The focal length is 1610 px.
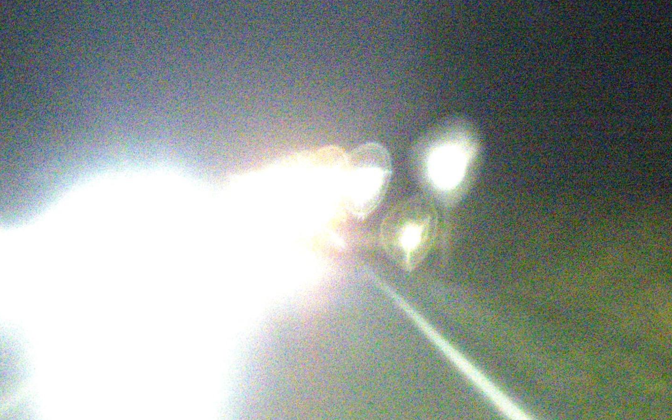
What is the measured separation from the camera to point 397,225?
1426 inches

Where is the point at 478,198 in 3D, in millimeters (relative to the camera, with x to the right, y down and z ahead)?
(3199, -262, 36067)

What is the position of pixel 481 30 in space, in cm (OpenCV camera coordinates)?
(323, -395, 3584)

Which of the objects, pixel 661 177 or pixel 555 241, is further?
pixel 555 241

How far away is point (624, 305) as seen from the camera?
85.4 ft

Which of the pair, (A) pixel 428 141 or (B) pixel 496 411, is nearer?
(B) pixel 496 411

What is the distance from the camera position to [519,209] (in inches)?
1417

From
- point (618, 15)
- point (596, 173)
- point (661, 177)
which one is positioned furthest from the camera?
point (618, 15)

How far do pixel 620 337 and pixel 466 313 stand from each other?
52.0 feet

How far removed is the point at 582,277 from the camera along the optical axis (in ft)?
99.4

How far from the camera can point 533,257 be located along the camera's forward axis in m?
36.0

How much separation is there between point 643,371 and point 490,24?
69.7 ft

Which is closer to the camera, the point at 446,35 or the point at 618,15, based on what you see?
the point at 446,35

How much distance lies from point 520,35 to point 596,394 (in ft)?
77.0

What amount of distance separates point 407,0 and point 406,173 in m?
3.84

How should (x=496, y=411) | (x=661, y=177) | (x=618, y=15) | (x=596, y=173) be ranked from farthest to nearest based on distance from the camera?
(x=618, y=15) → (x=596, y=173) → (x=661, y=177) → (x=496, y=411)

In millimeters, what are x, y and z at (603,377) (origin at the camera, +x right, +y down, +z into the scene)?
(2372, 1475, 14324)

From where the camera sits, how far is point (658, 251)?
28.1 meters

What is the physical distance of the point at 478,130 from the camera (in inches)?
1419

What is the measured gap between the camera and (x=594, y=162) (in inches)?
1406

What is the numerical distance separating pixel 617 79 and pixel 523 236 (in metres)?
7.30

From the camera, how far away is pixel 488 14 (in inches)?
1410

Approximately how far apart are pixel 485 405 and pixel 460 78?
24551 mm
